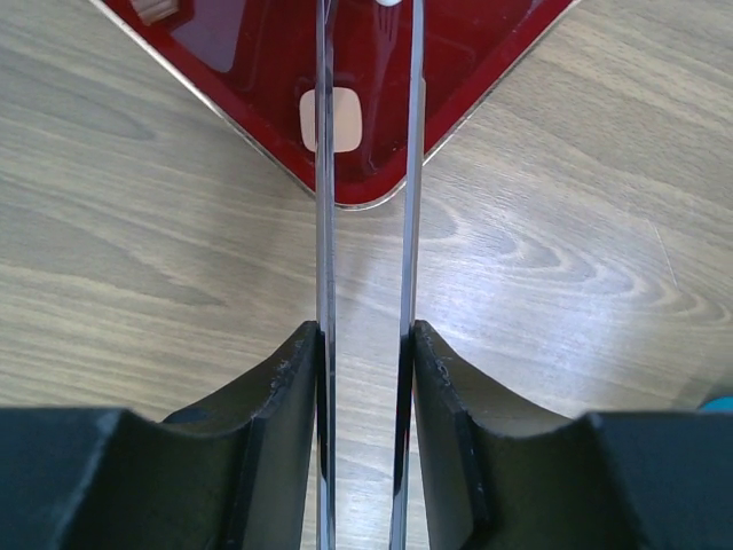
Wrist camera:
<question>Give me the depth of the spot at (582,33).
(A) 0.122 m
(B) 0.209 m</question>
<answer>(B)</answer>
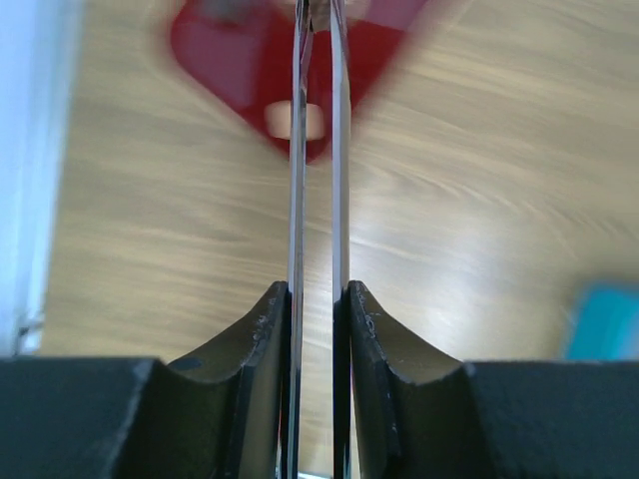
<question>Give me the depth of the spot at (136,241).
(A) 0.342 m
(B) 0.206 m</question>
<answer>(A)</answer>
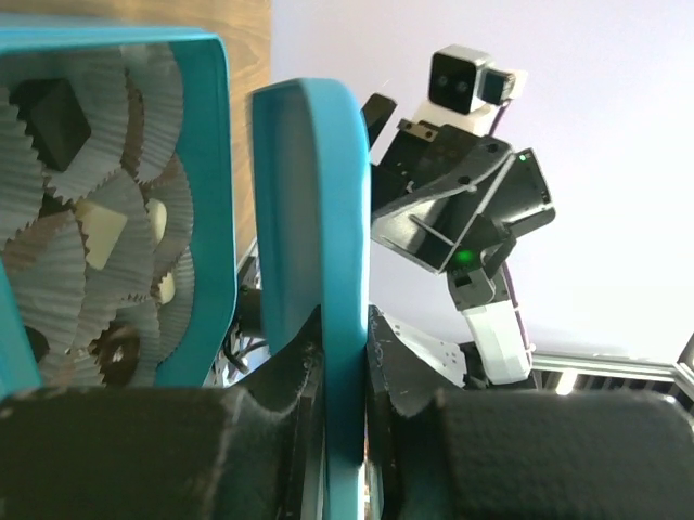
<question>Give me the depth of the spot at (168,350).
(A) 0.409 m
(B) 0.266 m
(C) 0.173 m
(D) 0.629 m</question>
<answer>(B)</answer>
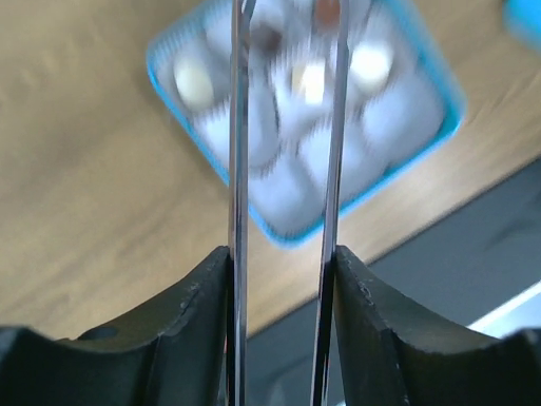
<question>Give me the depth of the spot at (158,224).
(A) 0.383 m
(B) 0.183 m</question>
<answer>(A)</answer>
